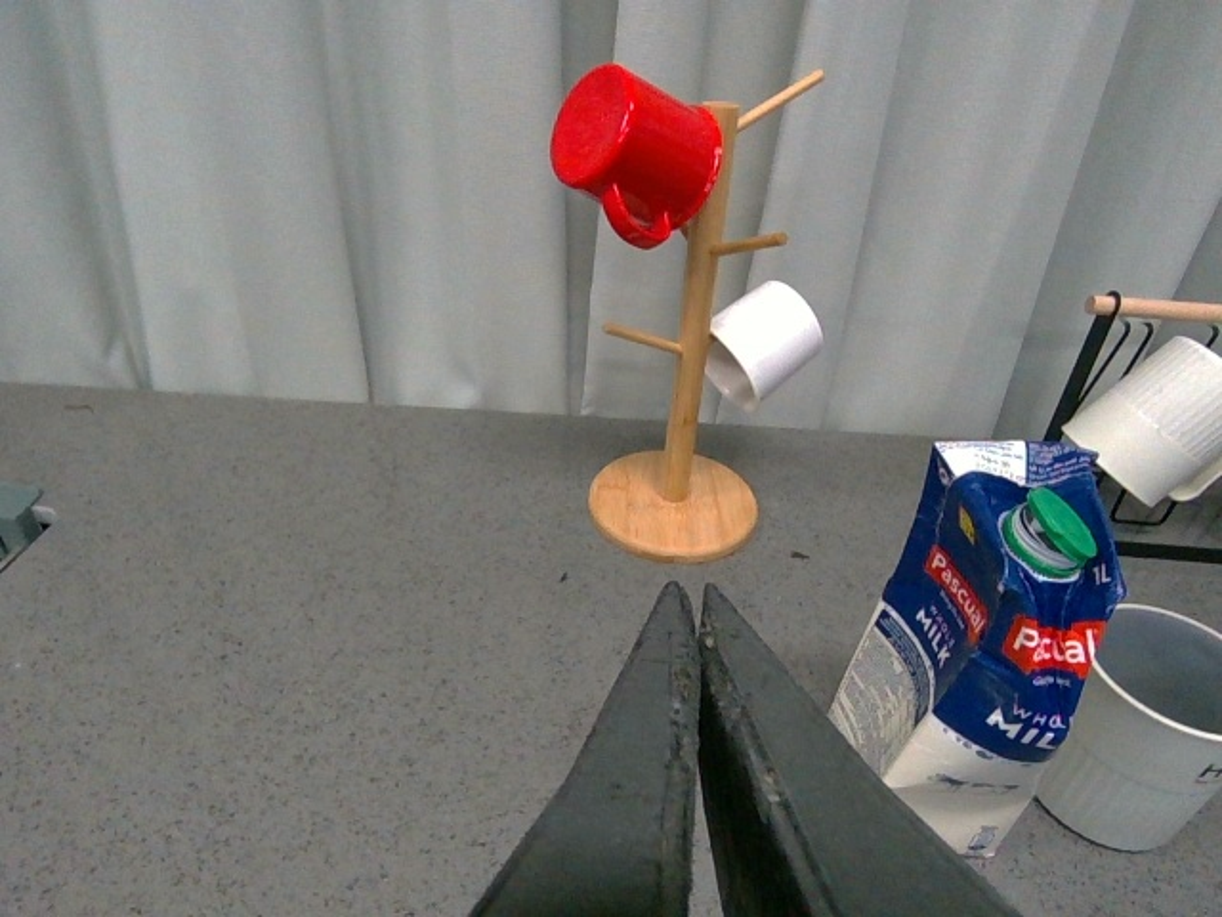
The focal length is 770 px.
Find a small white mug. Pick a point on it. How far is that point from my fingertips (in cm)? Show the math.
Where the fingertips would meet: at (687, 609), depth ≈ 10.2 cm
Small white mug: at (766, 335), depth ≈ 50.7 cm
Ahead = object depth - fingertip depth = 50.7 - 10.2 = 40.5 cm
Right of the fingertips ≈ 9.3 cm
Down from the fingertips ≈ -10.8 cm
Distance = sqrt(ahead^2 + right^2 + down^2) = sqrt(40.5^2 + 9.3^2 + (-10.8)^2) = 42.9 cm
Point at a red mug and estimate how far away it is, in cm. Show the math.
Pixel: (634, 148)
Opposite edges: (557, 120), (707, 195)
Size in the image = sqrt((707 - 557)^2 + (195 - 120)^2) = 168 px
True size ≈ 9.2 cm
Depth = focal length * true size / size in the image = 770 * 9.2 / 168 = 42.2 cm
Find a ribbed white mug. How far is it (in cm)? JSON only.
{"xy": [1135, 768], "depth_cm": 34.6}
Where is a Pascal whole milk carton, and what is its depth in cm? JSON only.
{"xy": [957, 698], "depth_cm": 29.4}
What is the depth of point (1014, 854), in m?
0.375
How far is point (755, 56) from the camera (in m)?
0.560
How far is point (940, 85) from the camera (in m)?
0.558
